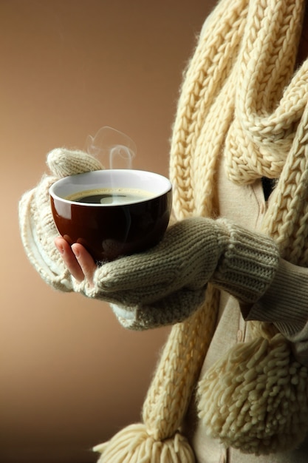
The span of the brown ceramic cup at (111, 211) from edge to edge is 4in.
Looking through the camera, the brown ceramic cup at (111, 211) is about 27in away.
The true width of the cream knitted mitten at (187, 272) is 3in.
The true width of the ribbed knit cuff at (246, 263) is 3in.
